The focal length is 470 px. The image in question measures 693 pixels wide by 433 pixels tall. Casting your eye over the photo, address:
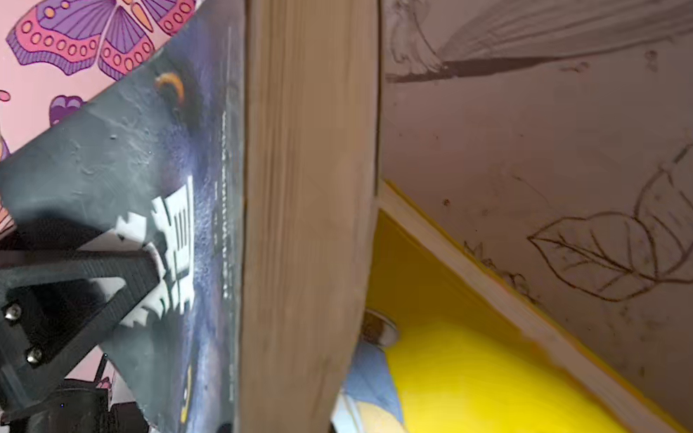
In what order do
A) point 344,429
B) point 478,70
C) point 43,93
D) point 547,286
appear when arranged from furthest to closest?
1. point 43,93
2. point 478,70
3. point 547,286
4. point 344,429

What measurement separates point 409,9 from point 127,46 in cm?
48.3

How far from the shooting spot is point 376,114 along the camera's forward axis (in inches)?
3.28

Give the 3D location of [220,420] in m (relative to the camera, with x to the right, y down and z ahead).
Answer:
(-0.023, 0.033, 0.084)

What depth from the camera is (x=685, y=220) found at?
0.15 metres

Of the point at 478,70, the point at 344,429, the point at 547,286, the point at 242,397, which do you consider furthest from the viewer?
the point at 478,70

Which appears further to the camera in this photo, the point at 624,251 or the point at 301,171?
the point at 624,251

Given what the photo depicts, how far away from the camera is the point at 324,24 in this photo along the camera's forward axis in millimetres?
77

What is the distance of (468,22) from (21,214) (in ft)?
0.75

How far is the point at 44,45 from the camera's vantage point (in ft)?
1.75

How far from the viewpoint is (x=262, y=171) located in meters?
0.08

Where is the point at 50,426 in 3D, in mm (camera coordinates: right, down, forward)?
(-256, 169, 387)

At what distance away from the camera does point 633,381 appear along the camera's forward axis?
0.16 meters

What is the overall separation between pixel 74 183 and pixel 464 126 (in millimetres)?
176

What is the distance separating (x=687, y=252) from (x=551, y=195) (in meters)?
0.04

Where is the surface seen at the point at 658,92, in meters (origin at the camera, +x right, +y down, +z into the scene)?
(0.091, -0.036, 0.156)

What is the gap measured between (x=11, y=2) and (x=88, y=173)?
1.541 feet

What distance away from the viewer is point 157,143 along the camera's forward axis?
7.08 inches

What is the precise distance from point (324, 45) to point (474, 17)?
15.5cm

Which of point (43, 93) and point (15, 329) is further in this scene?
point (43, 93)

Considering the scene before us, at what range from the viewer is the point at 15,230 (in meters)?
0.22

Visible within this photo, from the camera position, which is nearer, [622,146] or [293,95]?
[293,95]

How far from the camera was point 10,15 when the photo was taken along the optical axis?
50.2 cm
